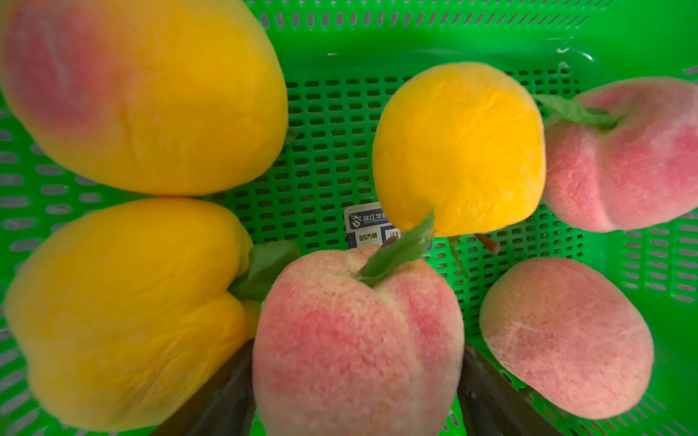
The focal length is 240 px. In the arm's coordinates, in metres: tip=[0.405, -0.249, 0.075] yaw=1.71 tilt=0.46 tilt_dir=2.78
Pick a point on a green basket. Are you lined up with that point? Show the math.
Green basket: at (352, 47)
Where the gripper would land: (354, 353)
Gap right in the picture ≈ 0.012 m
Gap up in the picture ≈ 0.135 m
Picture right, in the arm's axes = (cos(yaw), sin(yaw)) = (cos(1.71), sin(1.71)) = (-0.139, 0.990)
Picture up, in the arm's axes = (-sin(yaw), cos(yaw)) = (-0.990, -0.139)
Move = gap right × picture right + gap up × picture up = 0.012 × (-0.139, 0.990) + 0.135 × (-0.990, -0.139) = (-0.135, -0.007) m
Goal = tip + move = (0.405, -0.249) + (-0.135, -0.007) = (0.270, -0.256) m
Distance to move = √((-0.135)² + (-0.007)²) = 0.135 m
Lined up (within 0.02 m)? 0.135 ≥ 0.02, so no
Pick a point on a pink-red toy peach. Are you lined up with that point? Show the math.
Pink-red toy peach: at (621, 180)
Where the gripper would land: (354, 353)
Gap right in the picture ≈ 0.132 m
Gap up in the picture ≈ 0.063 m
Picture right, in the arm's axes = (cos(yaw), sin(yaw)) = (cos(1.71), sin(1.71)) = (-0.139, 0.990)
Picture up, in the arm's axes = (-sin(yaw), cos(yaw)) = (-0.990, -0.139)
Move = gap right × picture right + gap up × picture up = 0.132 × (-0.139, 0.990) + 0.063 × (-0.990, -0.139) = (-0.081, 0.122) m
Goal = tip + move = (0.405, -0.249) + (-0.081, 0.122) = (0.324, -0.127) m
Distance to move = √((-0.081)² + 0.122²) = 0.146 m
Lined up (within 0.02 m)? 0.146 ≥ 0.02, so no
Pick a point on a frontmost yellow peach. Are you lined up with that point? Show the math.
Frontmost yellow peach: at (144, 89)
Where the gripper would land: (354, 353)
Gap right in the picture ≈ -0.060 m
Gap up in the picture ≈ 0.084 m
Picture right, in the arm's axes = (cos(yaw), sin(yaw)) = (cos(1.71), sin(1.71)) = (-0.139, 0.990)
Picture up, in the arm's axes = (-sin(yaw), cos(yaw)) = (-0.990, -0.139)
Move = gap right × picture right + gap up × picture up = -0.060 × (-0.139, 0.990) + 0.084 × (-0.990, -0.139) = (-0.075, -0.071) m
Goal = tip + move = (0.405, -0.249) + (-0.075, -0.071) = (0.330, -0.320) m
Distance to move = √((-0.075)² + (-0.071)²) = 0.103 m
Lined up (within 0.02 m)? 0.103 ≥ 0.02, so no
